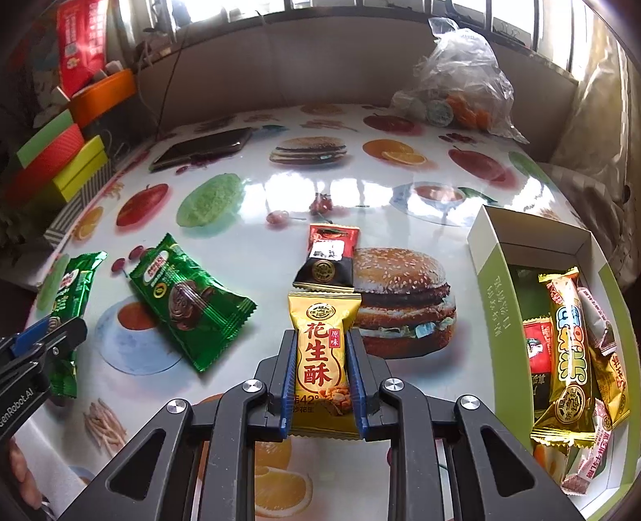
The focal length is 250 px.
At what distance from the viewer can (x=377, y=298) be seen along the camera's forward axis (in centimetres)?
15.7

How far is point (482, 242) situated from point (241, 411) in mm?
175

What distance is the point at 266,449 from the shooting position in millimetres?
102

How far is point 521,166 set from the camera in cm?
27.1

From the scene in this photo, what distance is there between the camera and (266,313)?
0.155 meters

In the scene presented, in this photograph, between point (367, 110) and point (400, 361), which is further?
point (367, 110)

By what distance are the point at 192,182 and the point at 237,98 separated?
0.309 m

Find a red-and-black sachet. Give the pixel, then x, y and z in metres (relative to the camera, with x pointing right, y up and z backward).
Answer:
[328,260], at (0.005, 0.000, -0.162)

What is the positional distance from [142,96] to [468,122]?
71.1 cm

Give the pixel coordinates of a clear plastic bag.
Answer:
(459, 80)

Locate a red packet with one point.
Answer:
[539,350]

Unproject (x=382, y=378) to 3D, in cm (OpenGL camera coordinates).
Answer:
(2.3, -4.3, -8.2)

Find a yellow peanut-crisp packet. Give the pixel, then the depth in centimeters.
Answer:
[322,354], 10.3 centimeters

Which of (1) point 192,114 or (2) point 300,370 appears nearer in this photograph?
(2) point 300,370

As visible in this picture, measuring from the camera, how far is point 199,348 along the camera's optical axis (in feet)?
0.441

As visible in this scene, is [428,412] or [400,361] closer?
[428,412]

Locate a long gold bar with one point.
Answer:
(567, 354)

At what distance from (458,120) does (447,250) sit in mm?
316

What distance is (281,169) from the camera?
0.877 ft

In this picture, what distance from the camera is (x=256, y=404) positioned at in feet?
0.233

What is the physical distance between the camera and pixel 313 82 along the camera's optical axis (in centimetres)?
42.3

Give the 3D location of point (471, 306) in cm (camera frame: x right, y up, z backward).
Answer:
(10.2, -3.0, -14.6)
